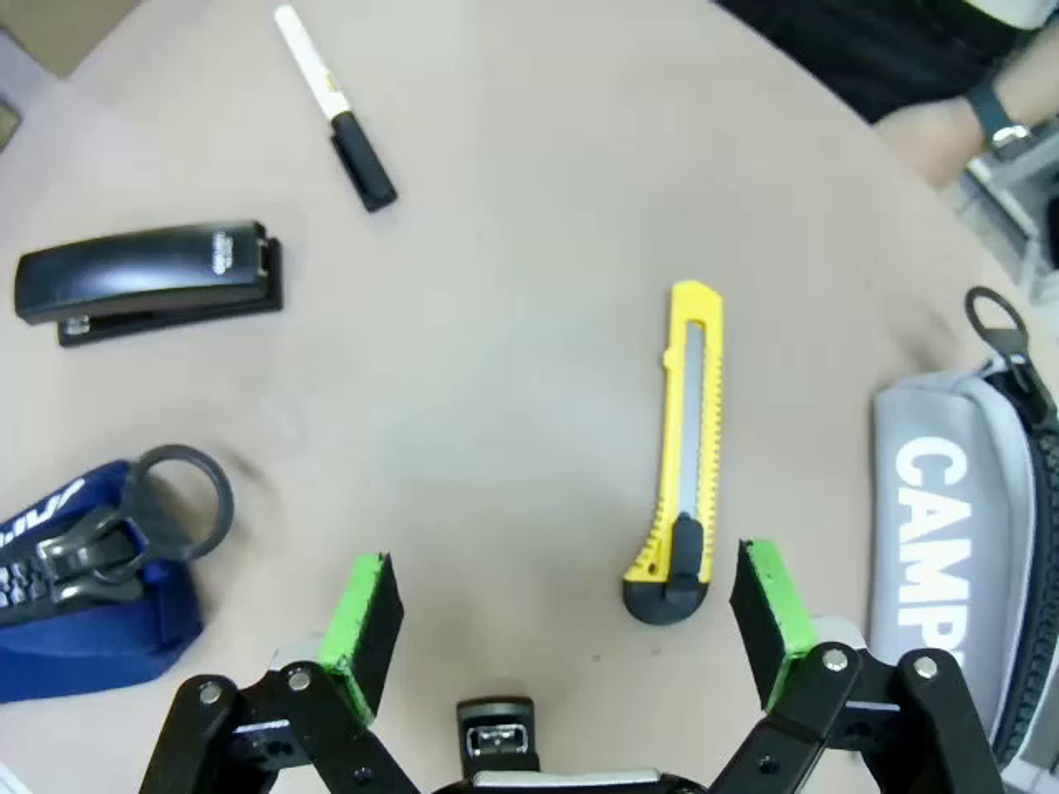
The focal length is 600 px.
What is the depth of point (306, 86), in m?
0.253
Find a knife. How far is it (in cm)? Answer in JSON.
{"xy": [687, 449], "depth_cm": 25.1}
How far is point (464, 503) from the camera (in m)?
0.243
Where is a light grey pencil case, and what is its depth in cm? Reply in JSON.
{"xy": [968, 530], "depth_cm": 22.3}
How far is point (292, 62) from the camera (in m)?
0.253
